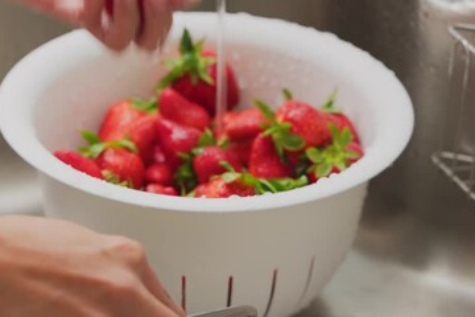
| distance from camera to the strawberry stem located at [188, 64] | 83.6 cm |
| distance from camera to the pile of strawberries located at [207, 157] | 78.2 cm |
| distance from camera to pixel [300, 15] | 86.4 cm |
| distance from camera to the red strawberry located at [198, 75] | 83.7 cm |
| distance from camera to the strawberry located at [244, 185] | 75.1 cm |
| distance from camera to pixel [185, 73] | 83.7 cm |
